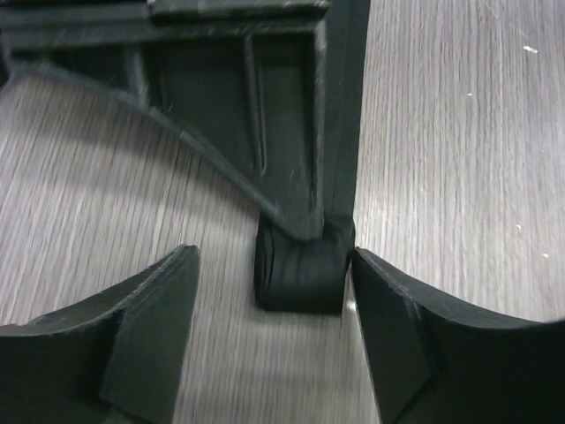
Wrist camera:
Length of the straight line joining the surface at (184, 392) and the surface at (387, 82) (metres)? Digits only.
0.180

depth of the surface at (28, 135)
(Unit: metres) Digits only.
0.160

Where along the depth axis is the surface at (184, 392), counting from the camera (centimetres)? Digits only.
13.9

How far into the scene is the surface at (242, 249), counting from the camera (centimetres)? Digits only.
15.7

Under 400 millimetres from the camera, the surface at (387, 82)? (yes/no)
yes

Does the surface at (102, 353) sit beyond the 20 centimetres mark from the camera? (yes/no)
no

